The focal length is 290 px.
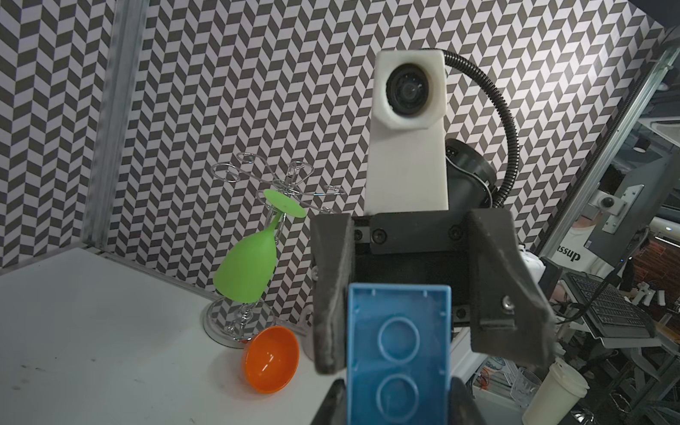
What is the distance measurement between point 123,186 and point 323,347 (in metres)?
0.843

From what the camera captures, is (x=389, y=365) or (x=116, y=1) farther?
(x=116, y=1)

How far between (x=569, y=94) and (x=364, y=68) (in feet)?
1.539

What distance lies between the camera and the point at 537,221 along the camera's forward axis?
2.241 feet

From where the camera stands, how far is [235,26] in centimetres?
65.1

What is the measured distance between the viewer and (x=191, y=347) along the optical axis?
58.8 centimetres

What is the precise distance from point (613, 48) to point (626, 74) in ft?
0.211

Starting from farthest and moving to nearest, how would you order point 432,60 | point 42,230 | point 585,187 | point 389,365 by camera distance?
point 42,230 → point 585,187 → point 432,60 → point 389,365

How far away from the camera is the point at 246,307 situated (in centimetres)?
69.6

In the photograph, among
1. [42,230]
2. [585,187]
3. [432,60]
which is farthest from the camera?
[42,230]

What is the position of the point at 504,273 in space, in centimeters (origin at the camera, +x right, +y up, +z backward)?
(6.1, -2.1, -9.9)

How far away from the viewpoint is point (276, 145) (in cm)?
70.4

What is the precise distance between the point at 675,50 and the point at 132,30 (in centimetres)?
108.7

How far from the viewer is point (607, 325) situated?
581 mm

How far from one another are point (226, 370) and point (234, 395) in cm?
5.2

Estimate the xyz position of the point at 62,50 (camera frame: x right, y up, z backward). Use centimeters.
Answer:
(-46.5, 25.8, -58.7)

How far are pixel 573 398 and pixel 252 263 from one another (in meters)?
0.811

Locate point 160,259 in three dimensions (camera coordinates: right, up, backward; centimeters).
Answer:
(-44.2, -11.5, -80.2)

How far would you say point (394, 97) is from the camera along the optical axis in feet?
0.438

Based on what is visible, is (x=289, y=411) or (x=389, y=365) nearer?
(x=389, y=365)

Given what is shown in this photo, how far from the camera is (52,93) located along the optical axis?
598 mm

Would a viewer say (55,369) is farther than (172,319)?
No

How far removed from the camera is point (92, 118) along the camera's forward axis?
68.2 centimetres
